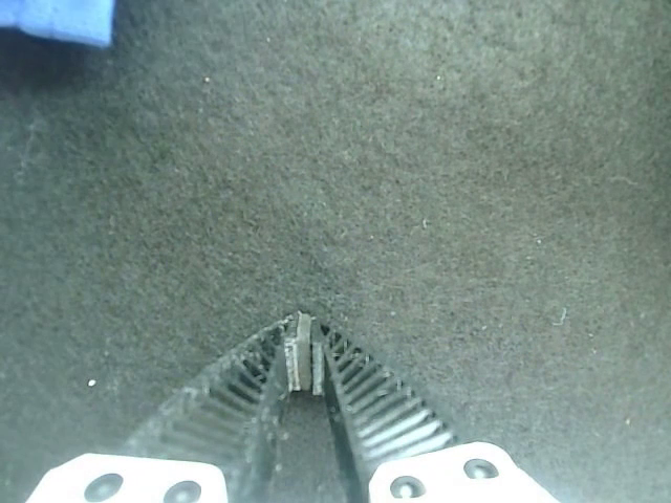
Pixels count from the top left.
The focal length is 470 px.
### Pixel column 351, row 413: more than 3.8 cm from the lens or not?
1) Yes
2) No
1

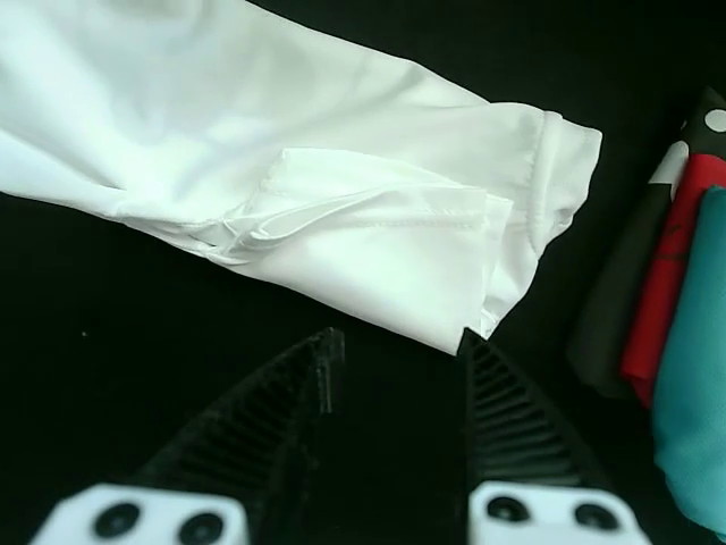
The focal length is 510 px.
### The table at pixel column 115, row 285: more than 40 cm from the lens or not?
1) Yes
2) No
2

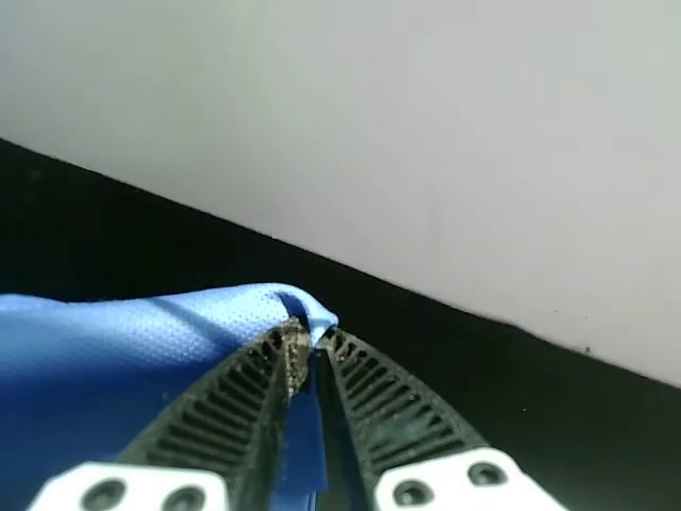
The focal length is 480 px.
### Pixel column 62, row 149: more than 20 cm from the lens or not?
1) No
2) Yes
2

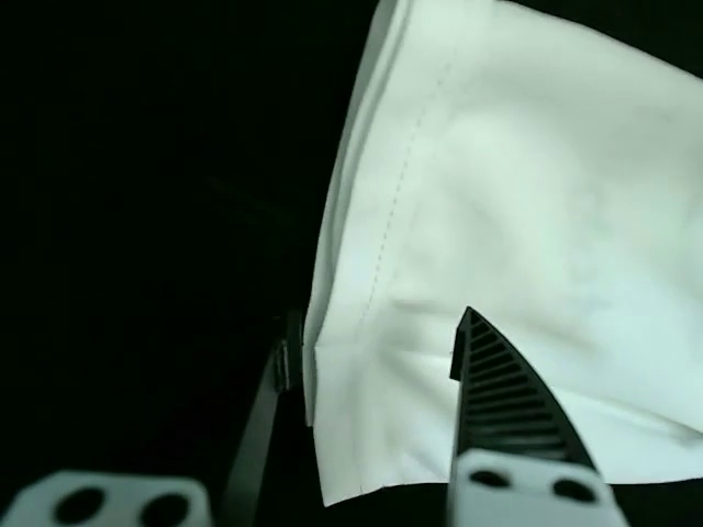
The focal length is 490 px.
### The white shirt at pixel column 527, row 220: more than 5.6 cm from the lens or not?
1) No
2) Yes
2

